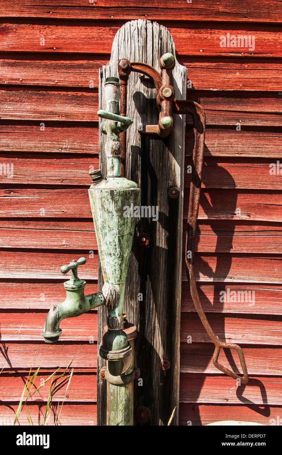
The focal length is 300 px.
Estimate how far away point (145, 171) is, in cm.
98.1
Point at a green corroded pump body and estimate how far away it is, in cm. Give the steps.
Location: (113, 228)
Edge pixels: (113, 78), (115, 373)
Span in pixels = √((115 − 113)² + (373 − 78)²) = 295 px
True span ≈ 75.9 cm
Depth = focal length × true span / span in pixels = 300 × 75.9 / 295 = 77.2 cm
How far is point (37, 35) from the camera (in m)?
1.06
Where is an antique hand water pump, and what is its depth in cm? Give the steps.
Location: (123, 232)
Edge pixels: (112, 423), (148, 66)
Span in pixels = √((148 − 112)² + (423 − 66)²) = 359 px
True span ≈ 94.3 cm
Depth = focal length × true span / span in pixels = 300 × 94.3 / 359 = 78.8 cm
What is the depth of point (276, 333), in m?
1.14
